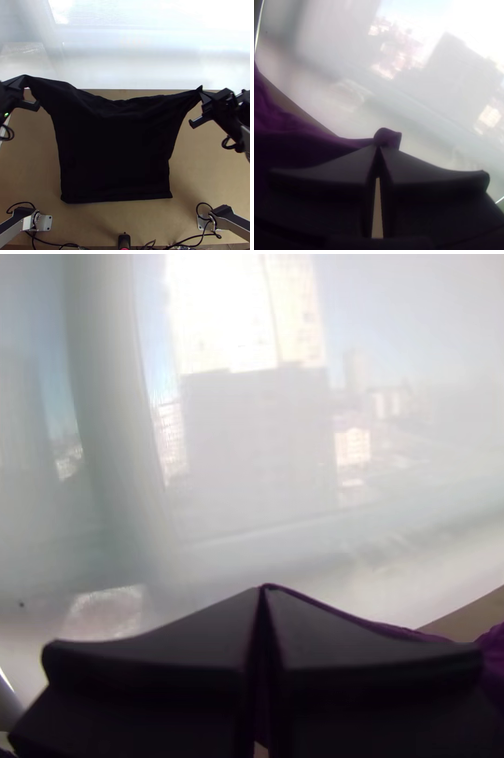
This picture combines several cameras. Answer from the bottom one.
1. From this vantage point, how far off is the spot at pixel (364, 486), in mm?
604
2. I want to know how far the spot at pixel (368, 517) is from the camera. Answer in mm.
628
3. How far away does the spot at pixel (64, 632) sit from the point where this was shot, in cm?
58.4
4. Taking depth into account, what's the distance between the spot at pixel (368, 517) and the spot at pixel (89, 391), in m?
0.577
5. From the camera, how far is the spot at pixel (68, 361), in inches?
17.2
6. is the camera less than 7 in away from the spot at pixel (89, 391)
nope
